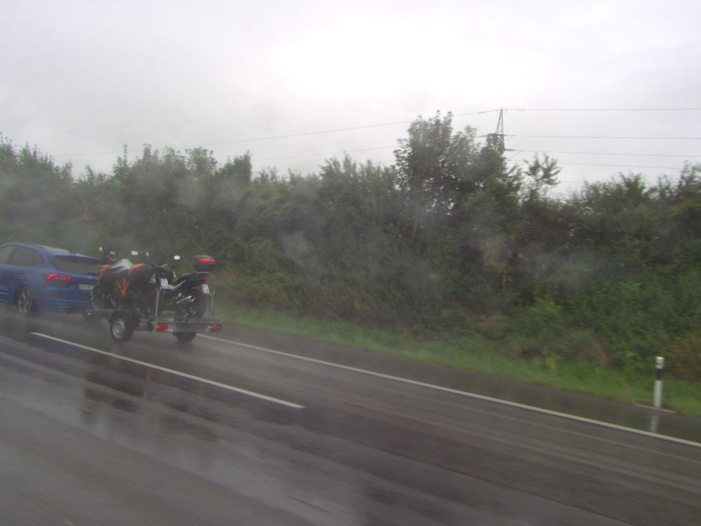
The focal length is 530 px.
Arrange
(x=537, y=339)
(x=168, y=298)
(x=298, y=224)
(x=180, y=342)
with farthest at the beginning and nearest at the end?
1. (x=298, y=224)
2. (x=537, y=339)
3. (x=168, y=298)
4. (x=180, y=342)

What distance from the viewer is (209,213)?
27025 mm

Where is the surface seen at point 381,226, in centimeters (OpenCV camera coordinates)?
(129, -147, 2263)

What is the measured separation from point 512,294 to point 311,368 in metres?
10.5

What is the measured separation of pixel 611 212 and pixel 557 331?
5733mm

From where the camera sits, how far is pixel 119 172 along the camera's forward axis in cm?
3295

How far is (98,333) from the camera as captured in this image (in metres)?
10.2

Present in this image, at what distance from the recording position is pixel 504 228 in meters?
20.6

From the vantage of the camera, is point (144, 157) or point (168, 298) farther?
point (144, 157)

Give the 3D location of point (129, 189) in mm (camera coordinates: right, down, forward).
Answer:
(-13155, -4188, 31251)

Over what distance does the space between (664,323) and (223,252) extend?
1775 centimetres

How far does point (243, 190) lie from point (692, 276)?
19.0m

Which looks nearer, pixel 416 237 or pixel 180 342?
pixel 180 342

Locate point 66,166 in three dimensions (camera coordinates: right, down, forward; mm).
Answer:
(-18972, -6163, 35034)

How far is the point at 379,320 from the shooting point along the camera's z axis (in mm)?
18118

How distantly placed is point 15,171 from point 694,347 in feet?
144

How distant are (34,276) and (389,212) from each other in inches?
608

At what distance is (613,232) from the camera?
63.0 feet

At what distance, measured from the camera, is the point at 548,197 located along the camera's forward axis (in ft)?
66.0

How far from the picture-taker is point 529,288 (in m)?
18.9

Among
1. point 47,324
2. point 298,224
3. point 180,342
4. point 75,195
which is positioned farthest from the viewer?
point 75,195

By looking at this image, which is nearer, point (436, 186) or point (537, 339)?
point (537, 339)

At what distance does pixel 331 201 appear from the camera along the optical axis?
23.4 meters
